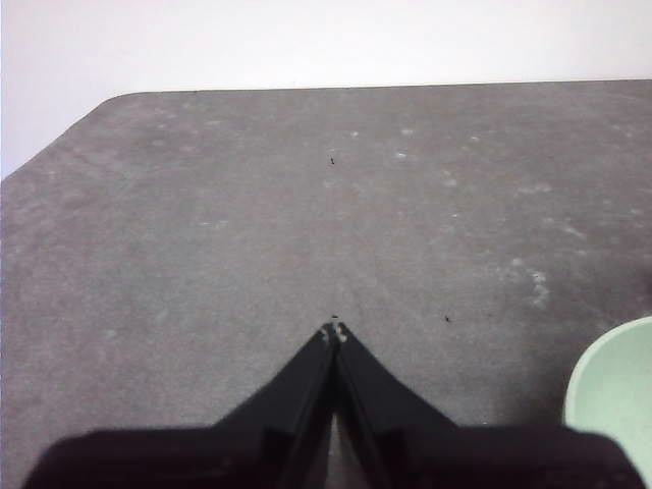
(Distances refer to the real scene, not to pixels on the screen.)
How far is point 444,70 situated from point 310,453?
73.7cm

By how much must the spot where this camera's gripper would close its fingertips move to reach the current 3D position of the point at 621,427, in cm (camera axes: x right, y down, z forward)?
(13.1, 5.6, 7.7)

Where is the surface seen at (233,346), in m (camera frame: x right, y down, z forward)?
(-0.062, 0.063, 0.287)

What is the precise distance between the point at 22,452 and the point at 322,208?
0.279 metres

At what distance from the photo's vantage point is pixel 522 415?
24.3 cm

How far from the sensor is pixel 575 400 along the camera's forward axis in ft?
0.555

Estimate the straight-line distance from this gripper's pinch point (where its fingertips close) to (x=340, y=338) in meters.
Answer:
0.014

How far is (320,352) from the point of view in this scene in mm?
109

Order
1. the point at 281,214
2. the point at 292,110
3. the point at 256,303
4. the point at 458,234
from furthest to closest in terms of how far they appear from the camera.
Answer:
the point at 292,110 → the point at 281,214 → the point at 458,234 → the point at 256,303

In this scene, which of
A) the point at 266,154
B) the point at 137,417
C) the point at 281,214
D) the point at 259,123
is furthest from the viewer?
the point at 259,123

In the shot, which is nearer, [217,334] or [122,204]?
[217,334]

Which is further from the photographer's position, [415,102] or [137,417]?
[415,102]

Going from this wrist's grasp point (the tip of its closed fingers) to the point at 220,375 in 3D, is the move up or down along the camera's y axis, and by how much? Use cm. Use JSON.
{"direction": "down", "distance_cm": 4.9}

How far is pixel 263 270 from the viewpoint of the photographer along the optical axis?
349 mm

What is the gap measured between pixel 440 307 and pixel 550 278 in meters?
0.088

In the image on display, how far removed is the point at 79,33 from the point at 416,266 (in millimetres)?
647

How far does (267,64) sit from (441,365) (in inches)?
23.48

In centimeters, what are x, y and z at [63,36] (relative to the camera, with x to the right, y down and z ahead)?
(-40.2, -31.2, 69.0)

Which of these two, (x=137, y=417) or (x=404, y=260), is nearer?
(x=137, y=417)

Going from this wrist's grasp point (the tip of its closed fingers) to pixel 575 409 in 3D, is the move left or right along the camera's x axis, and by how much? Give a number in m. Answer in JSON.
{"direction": "right", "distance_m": 0.087}

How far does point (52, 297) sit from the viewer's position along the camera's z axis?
1.080 ft

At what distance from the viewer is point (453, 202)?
1.405 feet

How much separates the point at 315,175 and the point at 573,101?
41.4 centimetres

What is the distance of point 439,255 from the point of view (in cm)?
36.0

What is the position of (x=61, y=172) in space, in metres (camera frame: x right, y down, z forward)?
(-0.292, -0.078, 0.500)

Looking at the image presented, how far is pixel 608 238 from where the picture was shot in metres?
0.373

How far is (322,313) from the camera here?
0.310m
